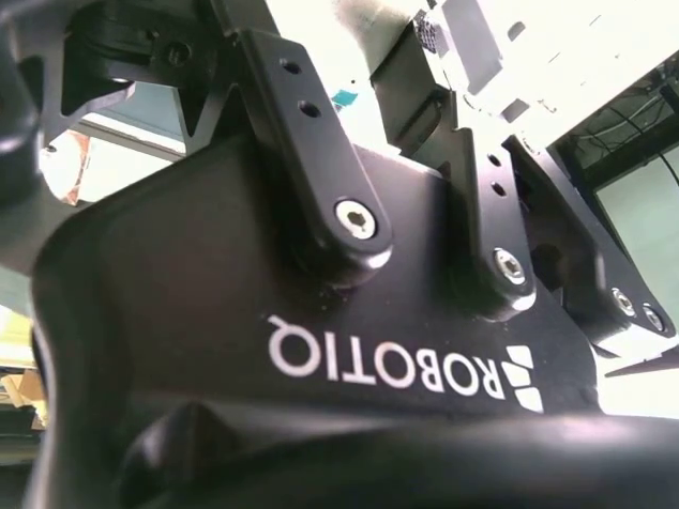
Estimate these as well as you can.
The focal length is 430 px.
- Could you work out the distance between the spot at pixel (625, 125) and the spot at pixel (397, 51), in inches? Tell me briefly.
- About 78.2 inches apart.
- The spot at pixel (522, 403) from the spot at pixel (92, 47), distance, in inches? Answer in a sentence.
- It's about 5.1 inches.
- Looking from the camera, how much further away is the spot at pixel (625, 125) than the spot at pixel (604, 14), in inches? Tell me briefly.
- By about 53.4 inches.
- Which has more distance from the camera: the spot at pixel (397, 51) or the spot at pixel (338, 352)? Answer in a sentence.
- The spot at pixel (397, 51) is further.
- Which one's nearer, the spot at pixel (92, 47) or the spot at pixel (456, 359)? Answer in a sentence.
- The spot at pixel (456, 359) is in front.
